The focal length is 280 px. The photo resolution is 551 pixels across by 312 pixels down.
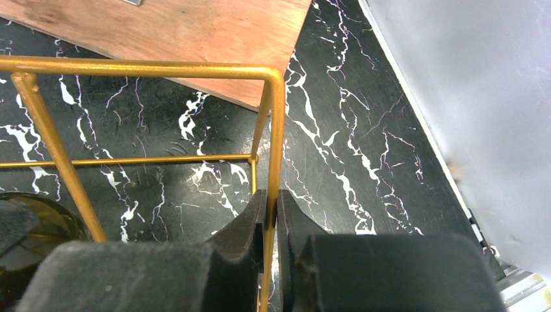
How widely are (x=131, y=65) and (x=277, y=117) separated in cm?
5.1

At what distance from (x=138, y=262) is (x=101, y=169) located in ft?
0.972

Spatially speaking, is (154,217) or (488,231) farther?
(488,231)

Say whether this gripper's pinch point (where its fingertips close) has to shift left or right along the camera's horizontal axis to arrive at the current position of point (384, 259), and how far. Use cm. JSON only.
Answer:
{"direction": "right", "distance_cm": 2.0}

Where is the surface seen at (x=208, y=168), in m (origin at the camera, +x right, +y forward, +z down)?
(-0.071, 0.294, 0.010)

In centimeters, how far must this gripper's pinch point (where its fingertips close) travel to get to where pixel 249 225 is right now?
5.7

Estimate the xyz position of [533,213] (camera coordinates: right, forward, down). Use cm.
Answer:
(26.0, 28.2, 5.5)

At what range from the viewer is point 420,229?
31.0 cm

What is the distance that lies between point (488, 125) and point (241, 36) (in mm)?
275

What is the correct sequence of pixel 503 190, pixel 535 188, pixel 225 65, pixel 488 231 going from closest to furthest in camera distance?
pixel 225 65, pixel 535 188, pixel 503 190, pixel 488 231

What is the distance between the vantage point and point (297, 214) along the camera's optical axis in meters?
0.103

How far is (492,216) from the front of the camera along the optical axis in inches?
13.09

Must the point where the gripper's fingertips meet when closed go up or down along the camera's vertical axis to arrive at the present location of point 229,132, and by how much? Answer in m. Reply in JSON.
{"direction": "up", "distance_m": 0.045}

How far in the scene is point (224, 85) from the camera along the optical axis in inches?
11.60

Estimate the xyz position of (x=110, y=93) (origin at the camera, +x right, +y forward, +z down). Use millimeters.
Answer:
(-173, 292, -68)

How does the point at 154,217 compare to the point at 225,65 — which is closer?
the point at 225,65

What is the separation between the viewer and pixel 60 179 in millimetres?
276

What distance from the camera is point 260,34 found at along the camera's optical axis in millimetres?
307

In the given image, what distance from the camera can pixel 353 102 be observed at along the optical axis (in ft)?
1.055

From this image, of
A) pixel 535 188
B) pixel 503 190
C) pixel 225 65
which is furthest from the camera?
pixel 503 190

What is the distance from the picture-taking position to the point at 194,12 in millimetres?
302

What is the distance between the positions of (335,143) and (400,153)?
7.7 centimetres

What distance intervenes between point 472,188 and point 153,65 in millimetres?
386

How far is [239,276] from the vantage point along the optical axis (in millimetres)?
47

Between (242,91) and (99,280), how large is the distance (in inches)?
10.96

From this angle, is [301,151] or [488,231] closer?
[301,151]

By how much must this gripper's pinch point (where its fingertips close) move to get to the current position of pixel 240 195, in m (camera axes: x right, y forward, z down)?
(-0.030, 0.144, 0.020)
